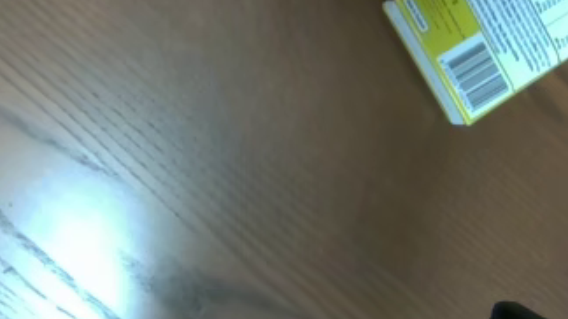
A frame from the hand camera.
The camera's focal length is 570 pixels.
[INFO] measured depth of pixel (x=367, y=219): 349 millimetres.
[INFO] distance camera to pixel (x=561, y=70): 347 millimetres.
[INFO] dist pixel (x=307, y=55) to pixel (x=561, y=70): 148 millimetres.
[INFO] pixel (x=468, y=207) distance from pixel (x=432, y=293): 57 millimetres.
[INFO] pixel (x=367, y=219) to pixel (x=477, y=60) straight line: 110 millimetres.
[INFO] closer to camera (pixel (x=468, y=207) vs pixel (x=477, y=60)): Pixel (x=477, y=60).
